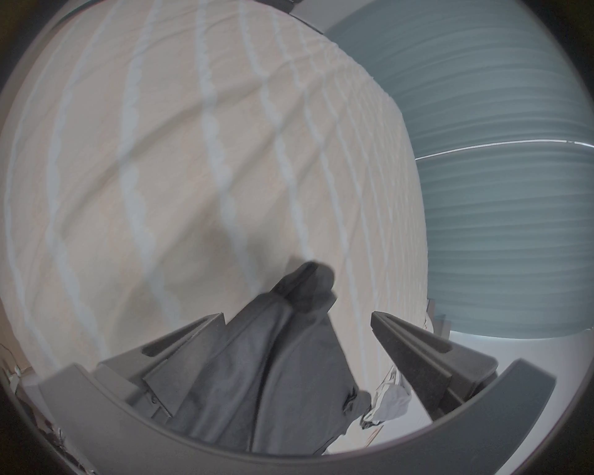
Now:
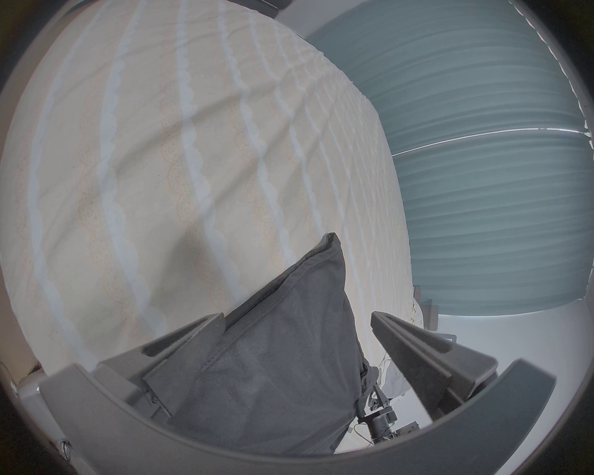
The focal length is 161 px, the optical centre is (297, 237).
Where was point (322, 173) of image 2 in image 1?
[322, 194]
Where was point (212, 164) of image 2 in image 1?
[157, 210]
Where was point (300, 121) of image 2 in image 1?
[294, 126]
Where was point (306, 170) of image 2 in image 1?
[297, 194]
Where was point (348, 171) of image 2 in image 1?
[359, 185]
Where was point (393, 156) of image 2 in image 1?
[416, 159]
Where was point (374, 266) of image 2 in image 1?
[381, 294]
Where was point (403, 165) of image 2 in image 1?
[426, 169]
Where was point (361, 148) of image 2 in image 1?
[379, 153]
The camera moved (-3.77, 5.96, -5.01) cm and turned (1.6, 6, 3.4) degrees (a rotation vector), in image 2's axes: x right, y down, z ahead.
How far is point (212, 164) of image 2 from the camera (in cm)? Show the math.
Same point in image 1: (157, 210)
Lens distortion: too large to triangulate
Estimated depth: about 13.9 cm
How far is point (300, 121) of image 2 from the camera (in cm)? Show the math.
Same point in image 1: (294, 126)
Lens distortion: too large to triangulate
Estimated depth: about 24.2 cm
